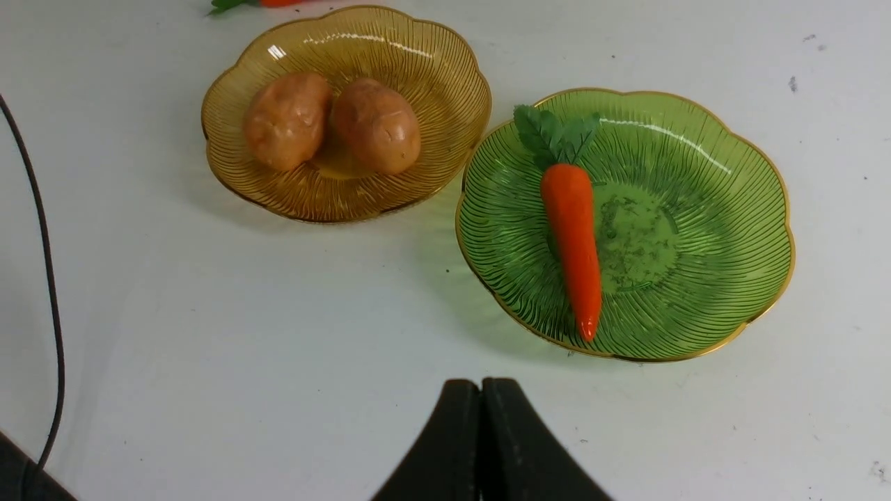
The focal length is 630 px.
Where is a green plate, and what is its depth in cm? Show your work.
Position in the image: (737, 209)
Endpoints: (456, 215), (791, 234)
Apparent span = √((791 − 456)² + (234 − 215)²) = 336 px
Real span ≈ 24.6 cm
Depth = focal length × real span ÷ apparent span = 630 × 24.6 ÷ 336 = 46.1 cm
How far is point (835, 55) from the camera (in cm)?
60.6
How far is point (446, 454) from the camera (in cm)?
8.6
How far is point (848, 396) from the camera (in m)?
0.44
